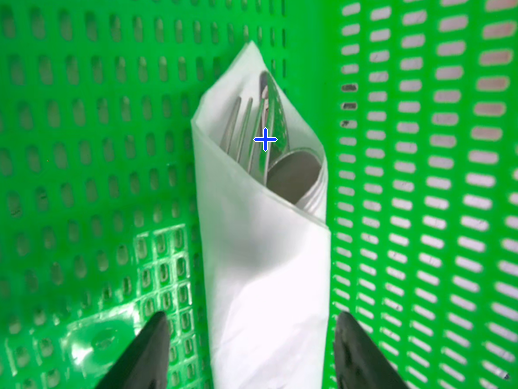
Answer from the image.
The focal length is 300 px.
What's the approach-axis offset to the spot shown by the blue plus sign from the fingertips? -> ~0.048 m
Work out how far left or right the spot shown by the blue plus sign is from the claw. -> 0.006 m to the right
